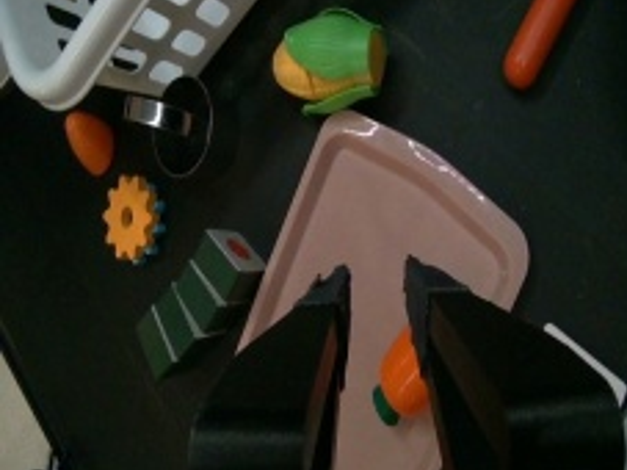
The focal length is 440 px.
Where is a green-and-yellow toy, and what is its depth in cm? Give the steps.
Position in the image: (330, 62)
Edge pixels: (279, 88), (383, 36)
Span in pixels = √((383 - 279)² + (88 - 36)²) = 116 px
True span ≈ 7.7 cm
Depth = focal length · true span / span in pixels = 440 · 7.7 / 116 = 29.2 cm
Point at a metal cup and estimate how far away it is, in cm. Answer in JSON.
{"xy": [167, 123], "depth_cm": 29.7}
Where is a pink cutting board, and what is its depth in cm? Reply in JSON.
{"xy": [418, 225], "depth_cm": 28.8}
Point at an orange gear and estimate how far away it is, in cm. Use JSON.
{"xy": [131, 217], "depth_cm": 39.2}
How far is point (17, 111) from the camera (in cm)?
48.4
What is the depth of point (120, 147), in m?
0.41
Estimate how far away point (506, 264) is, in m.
0.26
